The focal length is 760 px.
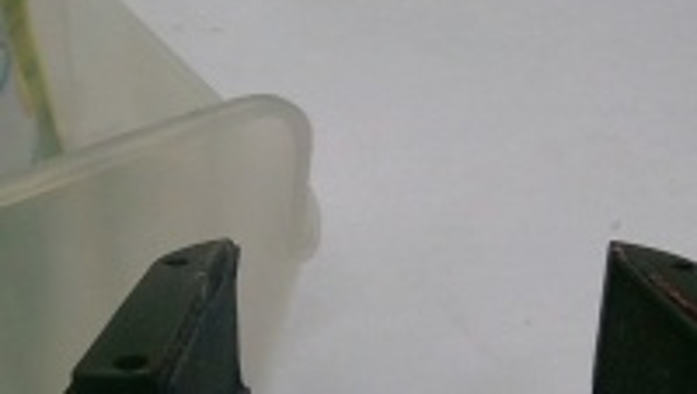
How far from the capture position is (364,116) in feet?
0.844

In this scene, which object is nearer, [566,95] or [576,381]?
[576,381]

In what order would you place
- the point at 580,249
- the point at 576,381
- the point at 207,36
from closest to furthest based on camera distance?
the point at 576,381
the point at 580,249
the point at 207,36

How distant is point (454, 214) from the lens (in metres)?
0.229

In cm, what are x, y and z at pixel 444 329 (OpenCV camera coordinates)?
(2.5, 3.5, 19.6)

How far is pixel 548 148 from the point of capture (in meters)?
0.260

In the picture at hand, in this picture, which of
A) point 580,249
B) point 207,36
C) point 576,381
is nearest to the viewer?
point 576,381

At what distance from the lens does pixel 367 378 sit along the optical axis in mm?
182

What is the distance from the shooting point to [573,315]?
0.206 meters

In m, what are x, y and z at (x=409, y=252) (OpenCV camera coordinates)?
(0.017, 0.016, 0.215)

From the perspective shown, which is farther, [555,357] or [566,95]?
[566,95]

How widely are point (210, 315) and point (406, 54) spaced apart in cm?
21.9

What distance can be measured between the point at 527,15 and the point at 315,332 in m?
0.194

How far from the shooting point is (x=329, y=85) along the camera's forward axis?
26.8 centimetres

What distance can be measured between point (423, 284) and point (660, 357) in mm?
122

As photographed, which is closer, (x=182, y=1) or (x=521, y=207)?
(x=521, y=207)

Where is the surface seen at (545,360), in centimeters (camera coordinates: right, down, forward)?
(5.1, 4.3, 19.3)

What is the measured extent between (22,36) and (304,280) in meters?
0.089

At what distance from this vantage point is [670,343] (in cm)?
8.3

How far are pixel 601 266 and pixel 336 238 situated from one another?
3.11 inches

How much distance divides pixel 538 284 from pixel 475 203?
0.111 ft

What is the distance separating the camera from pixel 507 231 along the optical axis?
22.7 cm

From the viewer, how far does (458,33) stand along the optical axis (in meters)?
0.308
